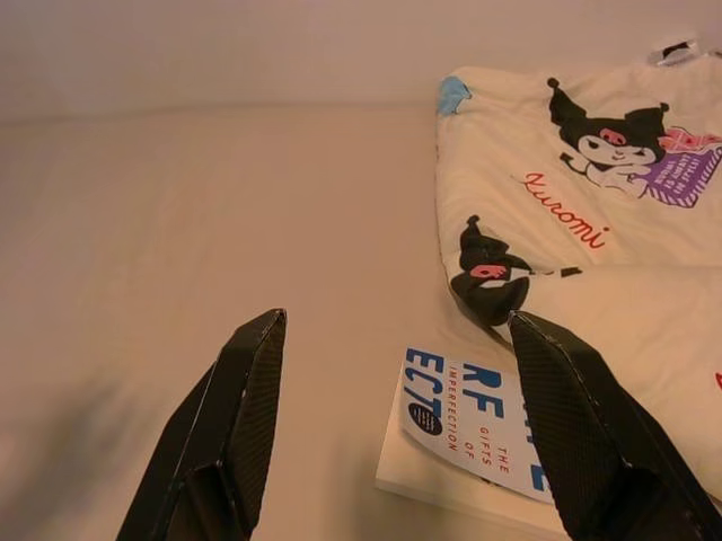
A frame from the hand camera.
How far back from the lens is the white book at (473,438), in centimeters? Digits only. 38.6
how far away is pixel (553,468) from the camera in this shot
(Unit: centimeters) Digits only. 8.9
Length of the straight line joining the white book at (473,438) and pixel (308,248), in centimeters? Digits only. 31.3
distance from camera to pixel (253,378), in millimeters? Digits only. 83
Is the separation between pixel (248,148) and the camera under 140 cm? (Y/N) Y
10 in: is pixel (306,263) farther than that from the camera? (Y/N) Y
